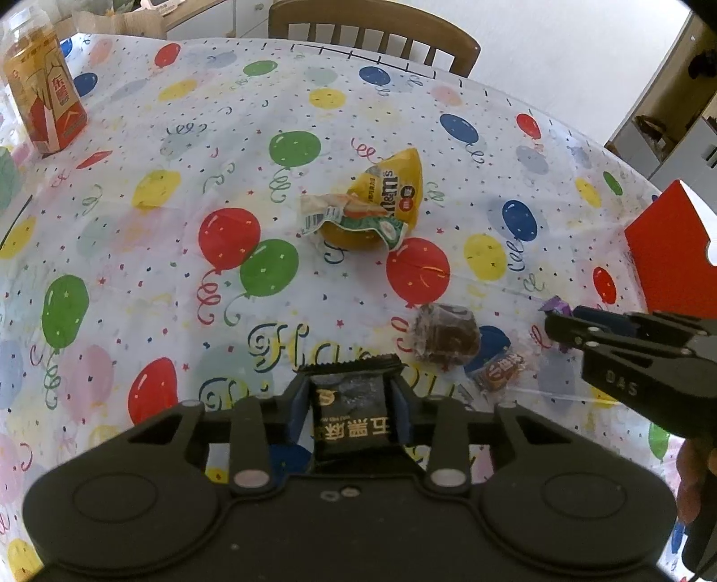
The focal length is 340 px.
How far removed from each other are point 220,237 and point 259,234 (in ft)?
0.08

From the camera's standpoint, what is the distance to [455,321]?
0.18 metres

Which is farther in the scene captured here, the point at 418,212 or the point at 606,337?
the point at 418,212

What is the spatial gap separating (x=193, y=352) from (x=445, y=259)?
0.563ft

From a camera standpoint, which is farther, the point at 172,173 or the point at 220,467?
the point at 172,173

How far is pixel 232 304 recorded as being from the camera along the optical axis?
185 mm

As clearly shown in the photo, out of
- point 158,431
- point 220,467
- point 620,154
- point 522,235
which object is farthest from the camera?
point 620,154

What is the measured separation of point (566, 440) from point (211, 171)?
0.27 metres

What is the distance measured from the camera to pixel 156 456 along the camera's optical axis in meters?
0.06

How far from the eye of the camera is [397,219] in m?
0.20

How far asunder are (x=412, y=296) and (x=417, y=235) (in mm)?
51

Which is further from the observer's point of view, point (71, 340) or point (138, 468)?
point (71, 340)

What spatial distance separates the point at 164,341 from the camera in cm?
16.8

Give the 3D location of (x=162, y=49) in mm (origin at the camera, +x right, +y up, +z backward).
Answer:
(-263, 355, -302)

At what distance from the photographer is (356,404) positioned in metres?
0.13

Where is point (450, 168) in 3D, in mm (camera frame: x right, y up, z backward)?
(87, 122, -272)

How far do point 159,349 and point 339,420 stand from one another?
0.11 m

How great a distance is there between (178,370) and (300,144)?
20.1cm

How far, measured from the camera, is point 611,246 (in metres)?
0.28

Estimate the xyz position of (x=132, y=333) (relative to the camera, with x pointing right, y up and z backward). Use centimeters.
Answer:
(-12.9, -1.7, -16.6)

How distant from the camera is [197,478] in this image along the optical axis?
0.06m

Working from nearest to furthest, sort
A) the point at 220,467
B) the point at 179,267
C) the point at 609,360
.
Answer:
1. the point at 609,360
2. the point at 220,467
3. the point at 179,267

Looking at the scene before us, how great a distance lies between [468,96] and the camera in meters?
0.35
